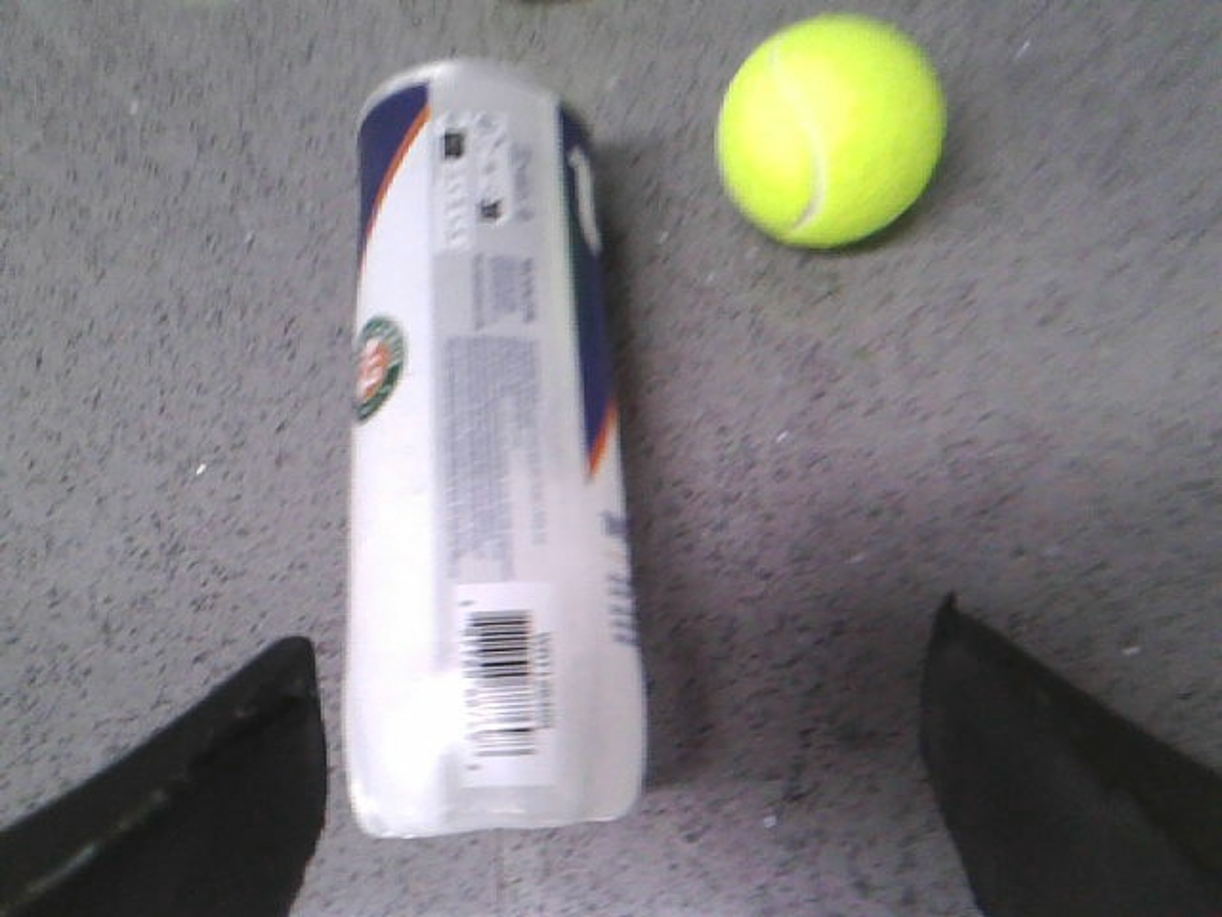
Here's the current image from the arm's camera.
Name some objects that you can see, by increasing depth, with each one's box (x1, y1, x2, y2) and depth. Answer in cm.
- white cylindrical can: [346, 61, 645, 837]; 21.4 cm
- yellow tennis ball: [718, 13, 945, 246]; 26.2 cm

